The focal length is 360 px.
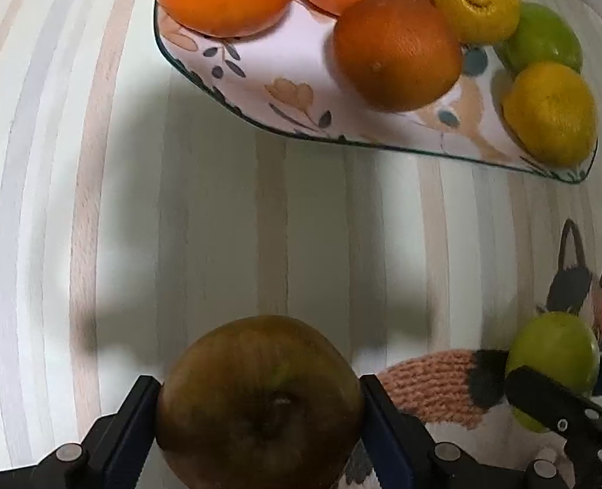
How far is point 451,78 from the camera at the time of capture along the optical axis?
0.130 m

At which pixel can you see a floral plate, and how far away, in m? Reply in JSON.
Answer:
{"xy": [271, 58], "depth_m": 0.151}

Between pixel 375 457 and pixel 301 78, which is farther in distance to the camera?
pixel 301 78

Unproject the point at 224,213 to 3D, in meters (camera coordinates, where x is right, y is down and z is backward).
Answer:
(-0.030, -0.013, -0.142)

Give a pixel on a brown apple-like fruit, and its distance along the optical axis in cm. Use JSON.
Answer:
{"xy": [260, 415], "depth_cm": 8.4}

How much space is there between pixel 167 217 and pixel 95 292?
43 millimetres

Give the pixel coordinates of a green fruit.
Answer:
[543, 38]

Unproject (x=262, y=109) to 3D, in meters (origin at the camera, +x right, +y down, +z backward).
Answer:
(-0.014, -0.054, -0.134)

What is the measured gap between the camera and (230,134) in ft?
0.487

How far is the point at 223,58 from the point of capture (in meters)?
0.143

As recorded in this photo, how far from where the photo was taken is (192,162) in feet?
0.470

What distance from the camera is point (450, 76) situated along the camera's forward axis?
0.128 metres

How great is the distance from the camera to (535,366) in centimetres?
12.3

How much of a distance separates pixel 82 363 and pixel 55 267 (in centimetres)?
4.2

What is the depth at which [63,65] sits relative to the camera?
13.9cm

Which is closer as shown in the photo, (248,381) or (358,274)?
(248,381)

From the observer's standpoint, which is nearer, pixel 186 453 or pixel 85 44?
pixel 186 453

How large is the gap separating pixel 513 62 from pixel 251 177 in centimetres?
17.9

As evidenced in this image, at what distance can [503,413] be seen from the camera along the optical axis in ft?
0.508

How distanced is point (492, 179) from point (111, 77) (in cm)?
20.1
